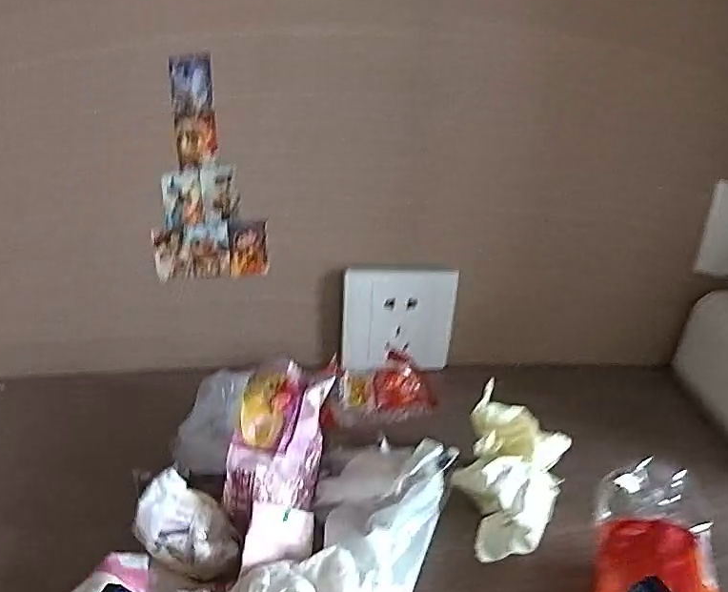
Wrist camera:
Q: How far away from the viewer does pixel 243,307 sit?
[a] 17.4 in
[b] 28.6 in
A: [a]
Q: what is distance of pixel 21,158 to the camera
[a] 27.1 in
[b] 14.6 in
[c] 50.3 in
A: [b]
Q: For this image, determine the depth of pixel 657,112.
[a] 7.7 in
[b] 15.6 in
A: [b]
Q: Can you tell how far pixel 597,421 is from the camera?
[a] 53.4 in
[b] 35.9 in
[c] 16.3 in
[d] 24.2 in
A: [c]
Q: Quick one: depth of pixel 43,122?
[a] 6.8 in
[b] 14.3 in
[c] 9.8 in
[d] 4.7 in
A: [b]
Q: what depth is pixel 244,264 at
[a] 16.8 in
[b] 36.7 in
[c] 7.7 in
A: [a]
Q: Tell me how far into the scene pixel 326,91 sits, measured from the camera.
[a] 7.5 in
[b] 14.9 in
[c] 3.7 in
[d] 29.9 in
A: [b]
